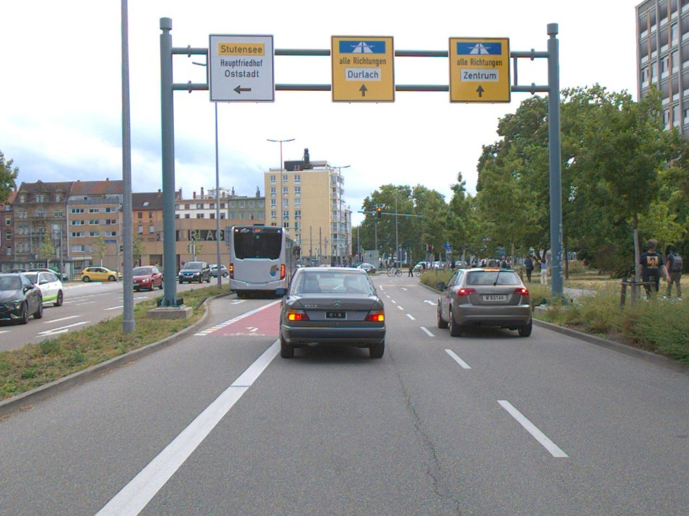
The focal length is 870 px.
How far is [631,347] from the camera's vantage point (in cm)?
1478

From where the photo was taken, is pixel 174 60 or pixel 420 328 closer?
pixel 420 328

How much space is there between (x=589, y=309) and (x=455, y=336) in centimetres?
303

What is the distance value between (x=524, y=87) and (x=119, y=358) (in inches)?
601

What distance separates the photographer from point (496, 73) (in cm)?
2413

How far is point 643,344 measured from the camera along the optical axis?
14995 mm

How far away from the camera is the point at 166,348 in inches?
616

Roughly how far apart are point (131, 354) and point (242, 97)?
1162cm

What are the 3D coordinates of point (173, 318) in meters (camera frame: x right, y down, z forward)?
(-4.45, 1.49, 23.05)

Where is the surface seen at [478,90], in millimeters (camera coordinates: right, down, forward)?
(3728, -4429, 24118)

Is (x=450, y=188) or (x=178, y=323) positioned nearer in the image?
(x=178, y=323)

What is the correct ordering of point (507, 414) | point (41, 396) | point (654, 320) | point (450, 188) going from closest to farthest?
point (507, 414), point (41, 396), point (654, 320), point (450, 188)

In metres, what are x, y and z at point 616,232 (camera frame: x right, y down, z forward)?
(16.73, -1.52, 52.93)

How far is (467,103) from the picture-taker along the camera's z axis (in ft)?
79.1

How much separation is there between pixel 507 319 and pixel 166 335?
22.4 feet

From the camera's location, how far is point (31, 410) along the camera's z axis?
29.5 ft

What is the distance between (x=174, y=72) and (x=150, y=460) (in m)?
18.3

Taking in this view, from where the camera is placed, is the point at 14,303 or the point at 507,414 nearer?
the point at 507,414

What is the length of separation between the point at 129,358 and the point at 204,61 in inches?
477

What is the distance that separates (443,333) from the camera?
19.2 meters

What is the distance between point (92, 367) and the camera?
38.8 ft

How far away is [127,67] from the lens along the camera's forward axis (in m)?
18.5

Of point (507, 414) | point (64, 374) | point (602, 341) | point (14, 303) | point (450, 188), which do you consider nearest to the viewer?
point (507, 414)
